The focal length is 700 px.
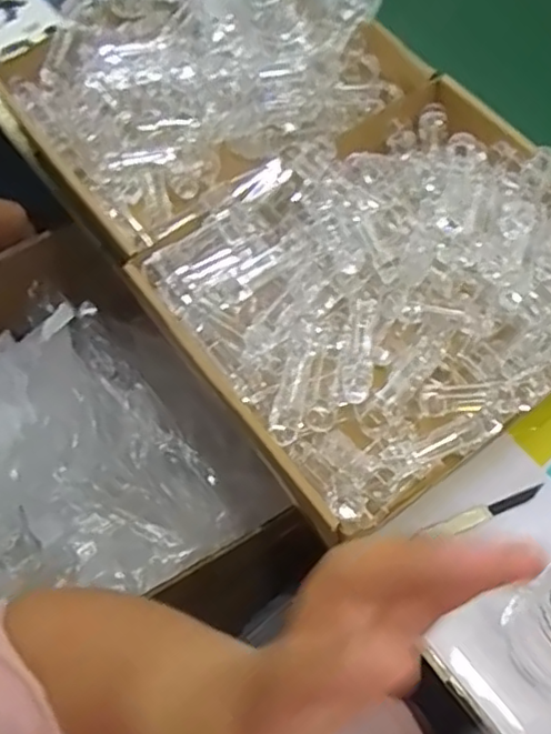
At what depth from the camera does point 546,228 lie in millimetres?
522

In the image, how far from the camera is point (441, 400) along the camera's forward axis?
49.4 cm

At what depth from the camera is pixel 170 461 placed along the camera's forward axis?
69.7 centimetres

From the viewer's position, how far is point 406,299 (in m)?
0.532

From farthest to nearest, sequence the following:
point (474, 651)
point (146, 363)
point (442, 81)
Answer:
point (146, 363) > point (442, 81) > point (474, 651)

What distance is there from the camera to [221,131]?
62.4 cm

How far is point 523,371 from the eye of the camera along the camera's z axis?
471mm

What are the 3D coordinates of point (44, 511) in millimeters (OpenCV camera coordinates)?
(-222, 148, 707)

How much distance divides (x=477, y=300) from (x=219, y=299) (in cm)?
19.1

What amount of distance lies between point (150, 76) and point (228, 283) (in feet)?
0.641

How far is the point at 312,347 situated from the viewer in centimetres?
50.9

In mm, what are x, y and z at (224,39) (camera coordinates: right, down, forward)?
(-34, -260, 614)

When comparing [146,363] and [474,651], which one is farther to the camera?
[146,363]

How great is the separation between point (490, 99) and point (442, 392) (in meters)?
1.328

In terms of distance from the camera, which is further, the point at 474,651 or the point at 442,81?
the point at 442,81

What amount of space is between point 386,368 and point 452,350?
0.174 feet

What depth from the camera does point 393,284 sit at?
21.15 inches

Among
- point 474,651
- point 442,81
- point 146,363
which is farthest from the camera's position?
point 146,363

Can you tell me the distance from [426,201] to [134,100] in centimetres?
25.0

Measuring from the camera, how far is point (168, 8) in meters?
0.730

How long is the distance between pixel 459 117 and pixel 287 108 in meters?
0.152

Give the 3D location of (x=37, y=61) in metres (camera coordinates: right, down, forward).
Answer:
(-0.210, -0.272, 0.714)
